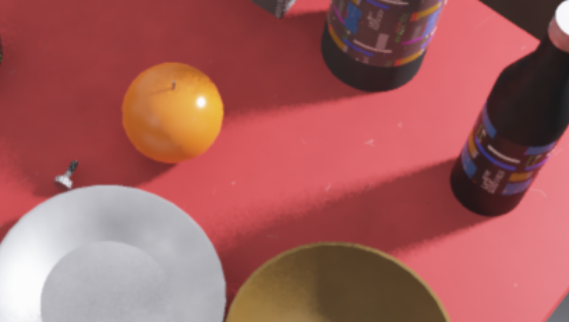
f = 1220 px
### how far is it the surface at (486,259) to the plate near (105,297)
about 299 millimetres

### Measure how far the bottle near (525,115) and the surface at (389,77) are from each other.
about 176 millimetres

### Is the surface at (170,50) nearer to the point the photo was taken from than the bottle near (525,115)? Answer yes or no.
no

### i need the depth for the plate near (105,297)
about 918 millimetres

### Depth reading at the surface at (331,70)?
about 1038 millimetres

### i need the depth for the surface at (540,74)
about 840 millimetres

